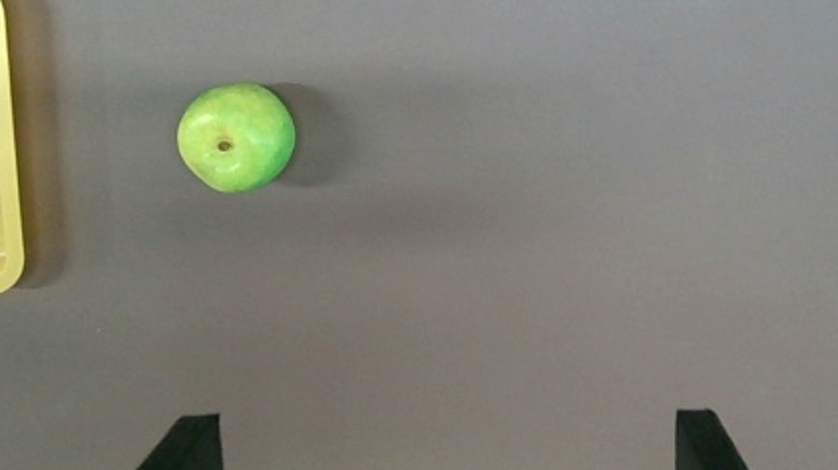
Query: Would the test x < width / 2 evaluate to true for the apple?
Result: Yes
Query: Which border of the frame, left or right, lies nearest the apple?
Result: Left
